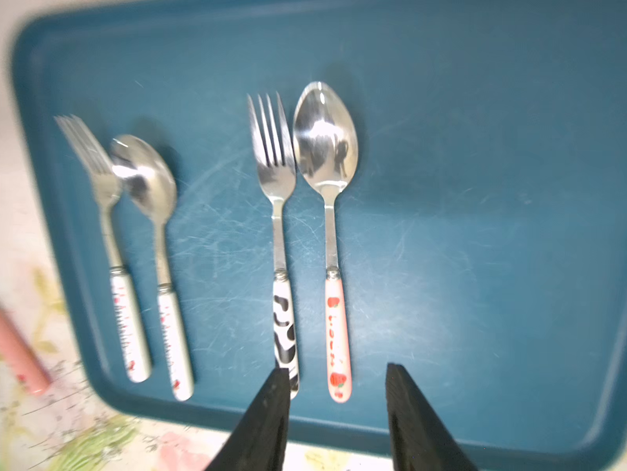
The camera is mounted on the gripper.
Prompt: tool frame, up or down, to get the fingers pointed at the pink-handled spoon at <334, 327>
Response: down

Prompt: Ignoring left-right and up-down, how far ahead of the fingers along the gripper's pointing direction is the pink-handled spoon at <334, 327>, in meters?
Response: 0.066

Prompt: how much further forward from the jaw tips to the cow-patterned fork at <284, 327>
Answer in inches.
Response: 2.7

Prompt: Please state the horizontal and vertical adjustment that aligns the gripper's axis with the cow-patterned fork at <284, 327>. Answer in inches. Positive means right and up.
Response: -1.4, -1.7

